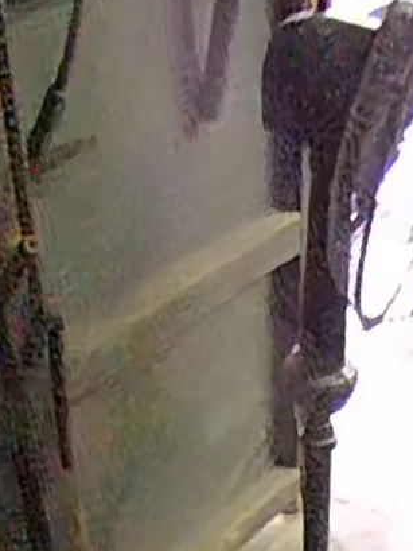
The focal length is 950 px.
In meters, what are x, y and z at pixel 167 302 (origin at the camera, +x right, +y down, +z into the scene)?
(-0.055, 0.038, 1.340)

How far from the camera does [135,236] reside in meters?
1.18

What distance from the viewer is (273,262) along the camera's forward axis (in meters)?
1.50

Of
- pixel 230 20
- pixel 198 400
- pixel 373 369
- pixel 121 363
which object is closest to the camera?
pixel 230 20

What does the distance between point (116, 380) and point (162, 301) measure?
14.6 centimetres

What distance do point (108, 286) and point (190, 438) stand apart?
0.46 meters

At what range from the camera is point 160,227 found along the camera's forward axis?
1204 millimetres

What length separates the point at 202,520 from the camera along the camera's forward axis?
1664 millimetres

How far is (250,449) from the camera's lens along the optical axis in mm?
1735

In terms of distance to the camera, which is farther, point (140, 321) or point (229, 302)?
point (229, 302)

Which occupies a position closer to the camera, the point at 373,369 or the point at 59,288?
the point at 59,288

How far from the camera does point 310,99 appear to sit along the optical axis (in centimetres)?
112.3

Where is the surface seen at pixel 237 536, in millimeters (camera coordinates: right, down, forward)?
(59, 484, 1722)

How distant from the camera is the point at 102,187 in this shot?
3.471 ft

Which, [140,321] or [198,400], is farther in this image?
[198,400]

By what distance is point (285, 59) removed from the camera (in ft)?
3.60

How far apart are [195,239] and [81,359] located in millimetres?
224

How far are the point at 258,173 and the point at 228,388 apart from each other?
420 millimetres

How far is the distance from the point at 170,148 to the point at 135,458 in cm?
59.0

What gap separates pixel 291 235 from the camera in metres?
1.50

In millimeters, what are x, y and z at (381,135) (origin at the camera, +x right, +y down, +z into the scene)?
(157, -124, 883)

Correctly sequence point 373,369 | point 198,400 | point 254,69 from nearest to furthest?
point 254,69 → point 198,400 → point 373,369

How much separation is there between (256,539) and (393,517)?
0.925 feet
